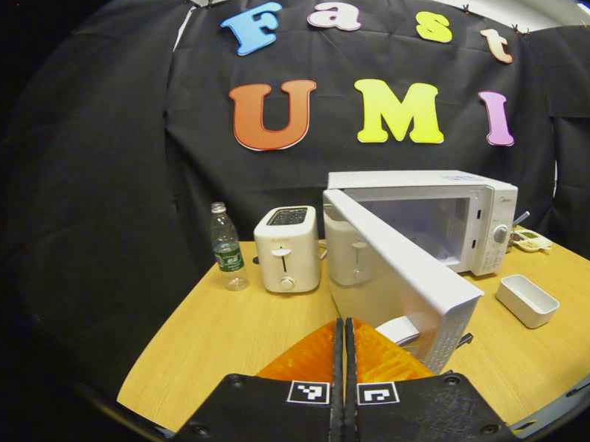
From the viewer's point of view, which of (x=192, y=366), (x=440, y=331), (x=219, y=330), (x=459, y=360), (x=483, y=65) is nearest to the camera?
(x=440, y=331)

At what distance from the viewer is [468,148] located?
2.370 ft

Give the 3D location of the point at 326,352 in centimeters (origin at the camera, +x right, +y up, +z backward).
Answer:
(1.2, -7.5, -10.2)

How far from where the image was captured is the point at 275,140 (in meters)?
0.768

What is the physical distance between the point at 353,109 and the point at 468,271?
0.693m

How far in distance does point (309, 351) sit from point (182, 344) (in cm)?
35.4

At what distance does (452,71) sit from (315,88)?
60.7cm

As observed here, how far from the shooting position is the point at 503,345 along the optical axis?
20.9 centimetres

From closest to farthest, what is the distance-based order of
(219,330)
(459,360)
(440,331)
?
(440,331)
(459,360)
(219,330)

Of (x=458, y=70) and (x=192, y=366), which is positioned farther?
(x=458, y=70)

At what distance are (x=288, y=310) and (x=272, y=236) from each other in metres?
0.163

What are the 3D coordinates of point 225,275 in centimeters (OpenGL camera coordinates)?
(-15.7, -13.2, -49.3)

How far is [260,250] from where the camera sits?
45.8 cm

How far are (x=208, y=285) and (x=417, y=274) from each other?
0.513 metres

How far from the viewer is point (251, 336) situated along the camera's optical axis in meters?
0.361

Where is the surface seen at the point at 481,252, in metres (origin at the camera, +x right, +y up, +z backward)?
(0.385, -0.080, -0.383)

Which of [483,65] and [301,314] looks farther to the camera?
[483,65]

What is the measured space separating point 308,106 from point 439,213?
23.05 inches

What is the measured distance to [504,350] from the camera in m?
0.198

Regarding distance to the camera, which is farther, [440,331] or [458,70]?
[458,70]

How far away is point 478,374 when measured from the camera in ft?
0.591

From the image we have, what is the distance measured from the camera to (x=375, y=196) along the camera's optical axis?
0.385m

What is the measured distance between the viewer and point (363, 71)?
0.690m
